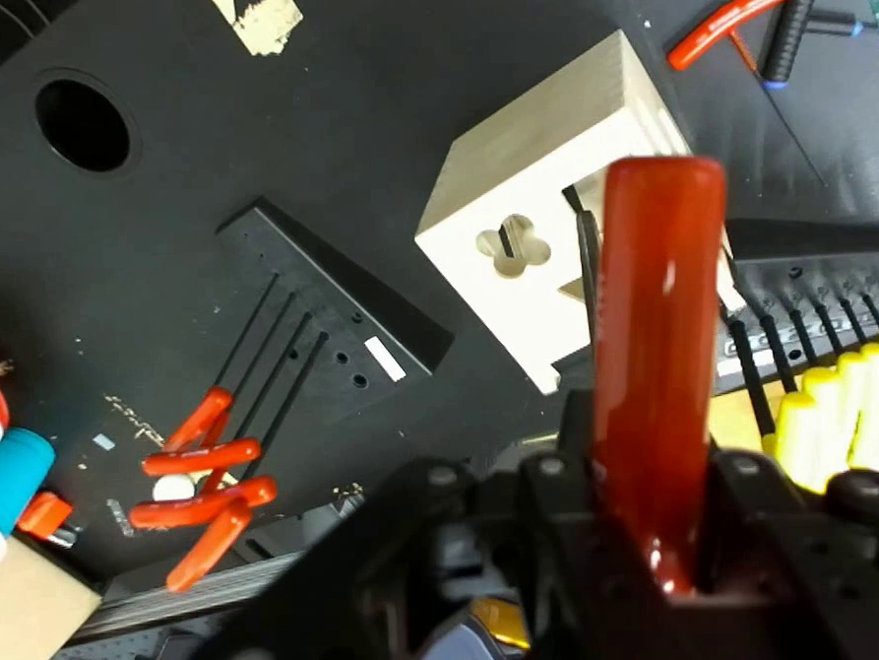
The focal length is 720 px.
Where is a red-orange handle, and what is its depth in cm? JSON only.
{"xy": [238, 451], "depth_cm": 43.9}
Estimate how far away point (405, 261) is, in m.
0.590
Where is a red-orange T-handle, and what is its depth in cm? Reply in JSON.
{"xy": [666, 190], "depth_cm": 11.5}
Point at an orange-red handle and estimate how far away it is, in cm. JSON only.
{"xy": [233, 518], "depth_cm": 41.3}
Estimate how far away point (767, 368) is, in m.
0.559
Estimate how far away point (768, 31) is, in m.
0.451
